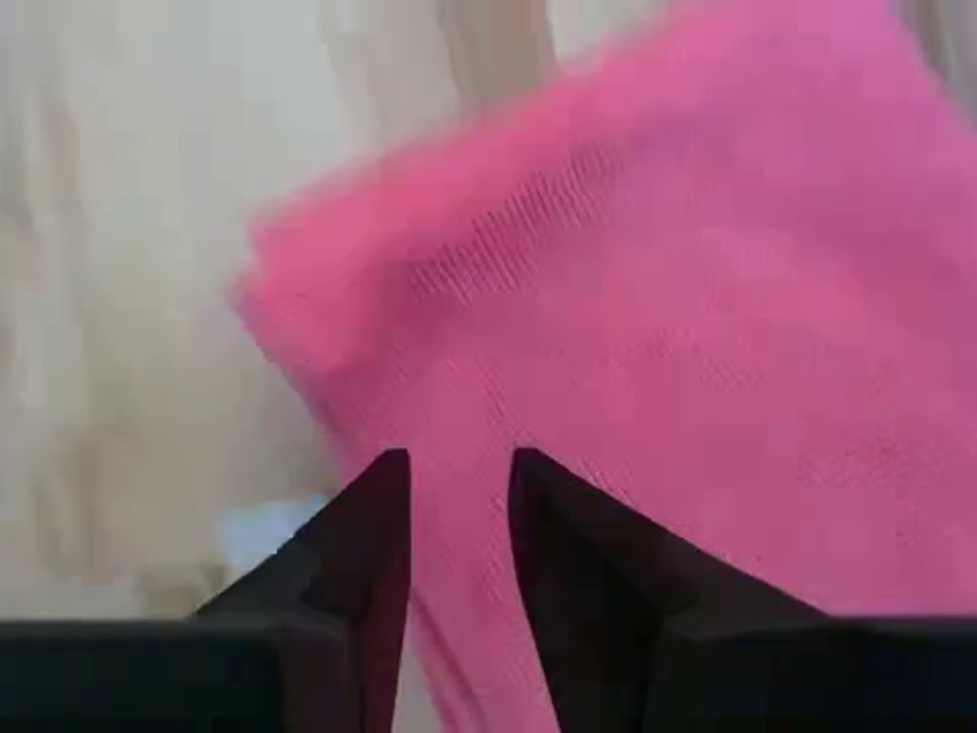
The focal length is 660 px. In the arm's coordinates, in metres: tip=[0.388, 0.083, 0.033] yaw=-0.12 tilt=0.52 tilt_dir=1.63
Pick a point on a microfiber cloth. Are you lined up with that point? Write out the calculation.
Microfiber cloth: pixel (695, 277)
Where the gripper would land: (468, 480)
Gap right in the picture ≈ 0.044 m
Gap up in the picture ≈ 0.040 m
Picture right, in the arm's axes = (cos(yaw), sin(yaw)) = (cos(-0.12), sin(-0.12)) = (0.993, -0.120)
Picture up, in the arm's axes = (-sin(yaw), cos(yaw)) = (0.120, 0.993)
Move = gap right × picture right + gap up × picture up = 0.044 × (0.993, -0.120) + 0.040 × (0.120, 0.993) = (0.048, 0.034) m
Goal = tip + move = (0.388, 0.083) + (0.048, 0.034) = (0.436, 0.117) m
Distance to move = √(0.048² + 0.034²) = 0.059 m
Lined up (within 0.02 m)? 0.059 ≥ 0.02, so no
